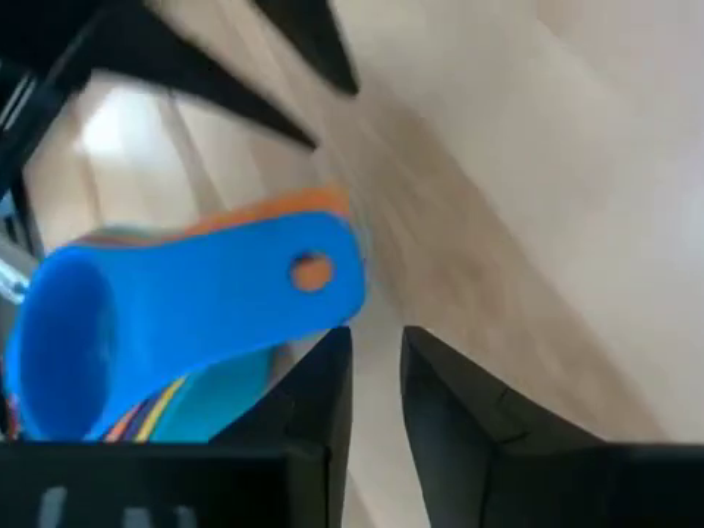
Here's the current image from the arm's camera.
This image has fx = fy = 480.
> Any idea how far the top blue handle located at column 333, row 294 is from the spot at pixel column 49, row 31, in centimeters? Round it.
~9cm.
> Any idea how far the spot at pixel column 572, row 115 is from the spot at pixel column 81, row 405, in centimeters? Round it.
~18cm.
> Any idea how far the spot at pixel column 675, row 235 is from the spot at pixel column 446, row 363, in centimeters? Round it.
~8cm.
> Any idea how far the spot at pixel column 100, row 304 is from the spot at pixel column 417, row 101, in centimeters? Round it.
~13cm.
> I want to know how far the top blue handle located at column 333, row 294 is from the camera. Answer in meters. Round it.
~0.12m.
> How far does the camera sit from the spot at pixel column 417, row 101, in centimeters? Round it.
~16cm.
